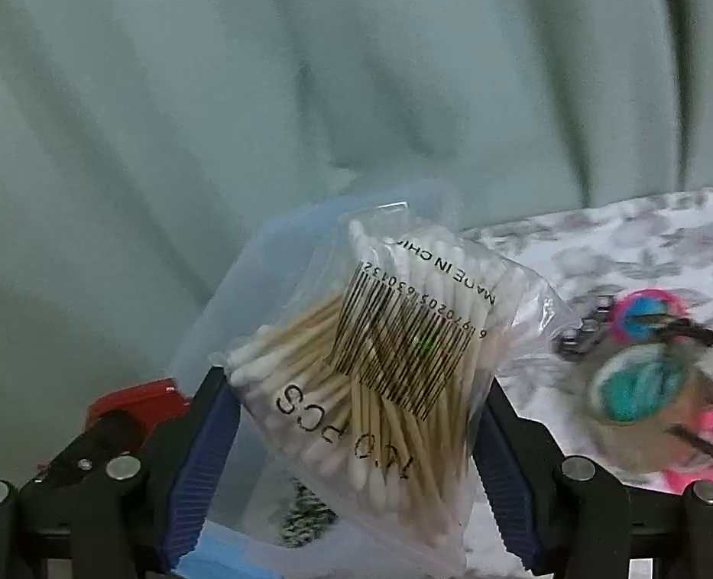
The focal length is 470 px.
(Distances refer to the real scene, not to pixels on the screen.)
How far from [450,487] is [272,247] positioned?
14.27 inches

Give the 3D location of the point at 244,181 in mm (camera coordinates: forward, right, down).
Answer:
(484, -120, -115)

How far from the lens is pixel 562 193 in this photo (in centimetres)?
46.9

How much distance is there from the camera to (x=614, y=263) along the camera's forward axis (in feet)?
1.372

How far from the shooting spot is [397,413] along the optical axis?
0.363ft

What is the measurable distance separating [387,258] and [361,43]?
0.339 meters

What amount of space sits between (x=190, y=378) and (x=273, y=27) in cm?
34.3

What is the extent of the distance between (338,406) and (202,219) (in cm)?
43.2

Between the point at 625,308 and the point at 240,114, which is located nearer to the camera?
the point at 625,308

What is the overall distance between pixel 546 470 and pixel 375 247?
0.216 feet

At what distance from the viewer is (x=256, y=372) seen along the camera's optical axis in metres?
0.114

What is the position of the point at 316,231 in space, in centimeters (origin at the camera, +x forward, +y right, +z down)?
(43.8, -3.7, -5.5)

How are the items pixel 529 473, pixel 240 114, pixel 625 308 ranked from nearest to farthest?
1. pixel 529 473
2. pixel 625 308
3. pixel 240 114

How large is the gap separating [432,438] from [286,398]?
37 mm

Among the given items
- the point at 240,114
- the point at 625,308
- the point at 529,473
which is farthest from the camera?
the point at 240,114

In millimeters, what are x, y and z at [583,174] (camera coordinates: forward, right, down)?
(440, 239, -116)

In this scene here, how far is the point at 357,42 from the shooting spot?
0.380 m

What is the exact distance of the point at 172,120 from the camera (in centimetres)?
41.9

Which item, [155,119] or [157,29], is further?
[155,119]

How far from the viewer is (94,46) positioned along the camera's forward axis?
35.2 cm

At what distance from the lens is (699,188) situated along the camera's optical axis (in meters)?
0.402

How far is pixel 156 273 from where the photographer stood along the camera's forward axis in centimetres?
44.1

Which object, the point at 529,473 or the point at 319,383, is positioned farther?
the point at 319,383
